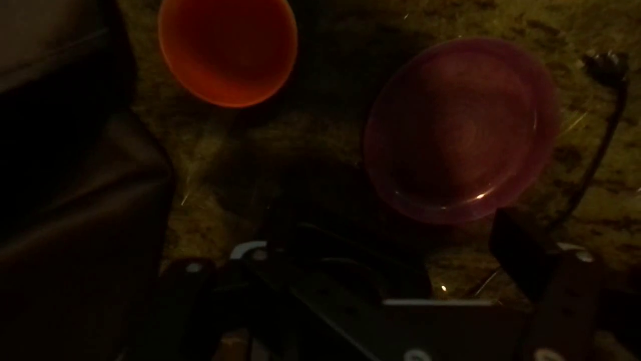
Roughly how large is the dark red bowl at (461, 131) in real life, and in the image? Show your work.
Real size ≈ 18.9 cm
Edge pixels: (407, 215), (516, 45)
Apparent size = √((516 - 407)² + (215 - 45)²) = 202 px
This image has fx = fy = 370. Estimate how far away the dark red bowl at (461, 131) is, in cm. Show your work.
Distance from the camera = focal length × real size / apparent size = 370 × 18.9 / 202 = 34.6 cm
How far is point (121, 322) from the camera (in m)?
0.343
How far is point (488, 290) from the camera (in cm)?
46.7
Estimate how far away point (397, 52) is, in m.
0.336
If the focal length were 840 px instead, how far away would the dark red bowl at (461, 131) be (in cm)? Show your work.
Distance from the camera = focal length × real size / apparent size = 840 × 18.9 / 202 = 78.6 cm
